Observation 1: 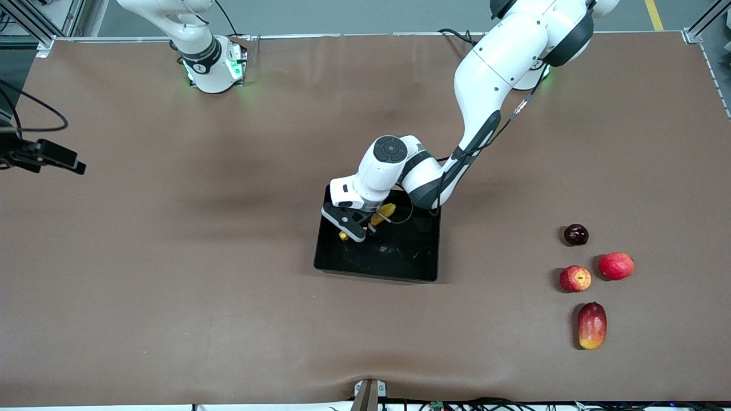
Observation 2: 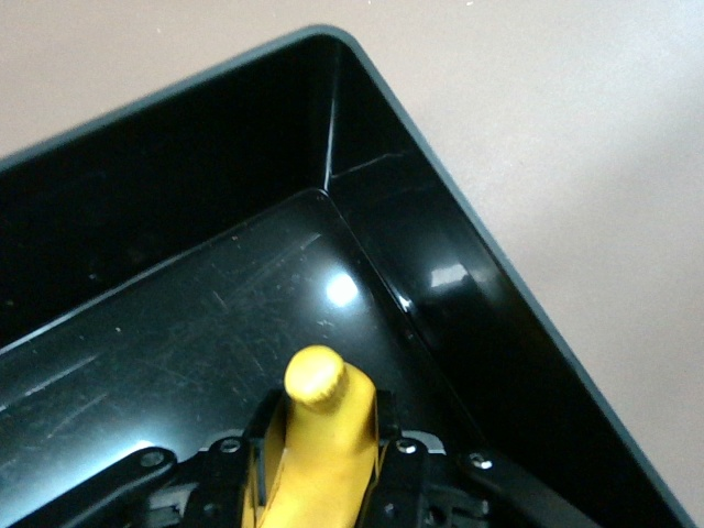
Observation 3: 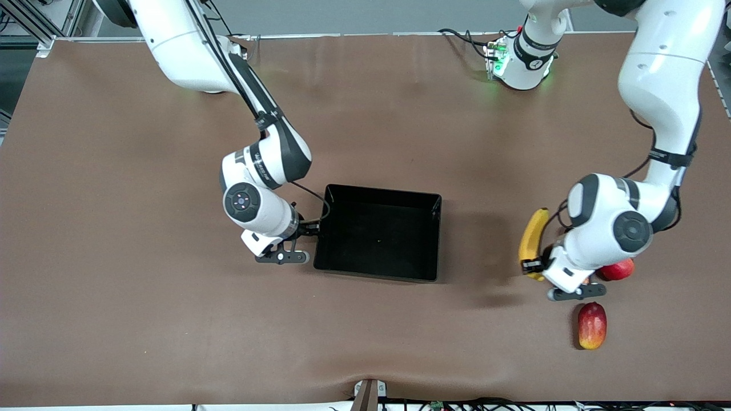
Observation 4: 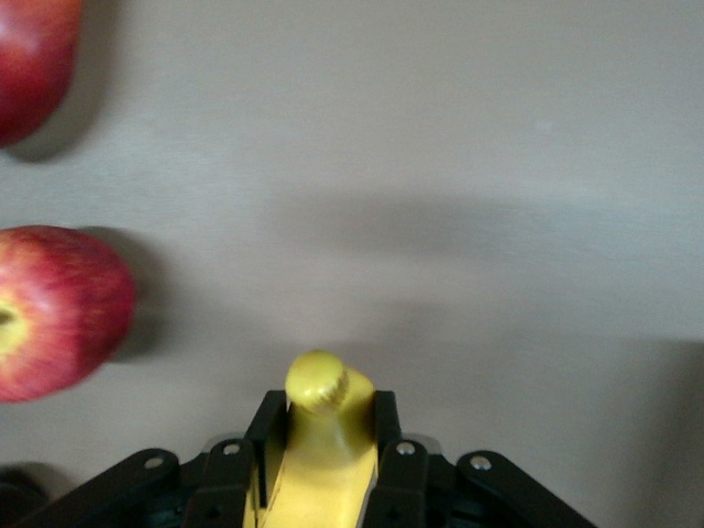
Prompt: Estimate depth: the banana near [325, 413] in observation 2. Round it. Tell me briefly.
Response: Estimated at 6 inches.

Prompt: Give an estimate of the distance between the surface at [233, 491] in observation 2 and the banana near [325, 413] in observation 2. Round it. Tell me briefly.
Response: roughly 2 inches

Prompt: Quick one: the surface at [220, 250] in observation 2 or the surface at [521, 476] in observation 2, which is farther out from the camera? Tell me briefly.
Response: The surface at [220, 250] in observation 2, by depth.

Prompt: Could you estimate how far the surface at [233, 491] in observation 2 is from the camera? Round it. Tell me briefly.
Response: The surface at [233, 491] in observation 2 sits about 4 inches away.

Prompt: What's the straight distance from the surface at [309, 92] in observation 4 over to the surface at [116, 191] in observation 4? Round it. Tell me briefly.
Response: Around 4 inches, point to point.

